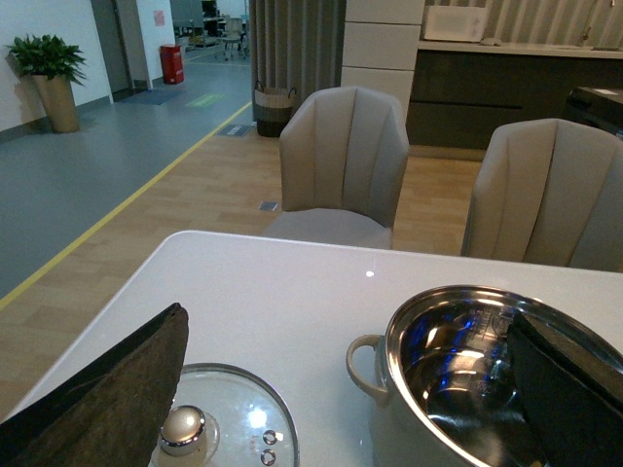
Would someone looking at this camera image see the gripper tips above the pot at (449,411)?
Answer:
yes
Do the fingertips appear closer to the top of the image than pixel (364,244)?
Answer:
no
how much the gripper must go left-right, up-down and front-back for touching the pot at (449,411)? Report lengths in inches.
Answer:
right: 5.7, down: 12.2 and forward: 7.8
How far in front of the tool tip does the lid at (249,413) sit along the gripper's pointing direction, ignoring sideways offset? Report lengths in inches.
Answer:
8.6
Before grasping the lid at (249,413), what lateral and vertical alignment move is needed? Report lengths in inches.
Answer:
left: 3.2 and down: 13.4
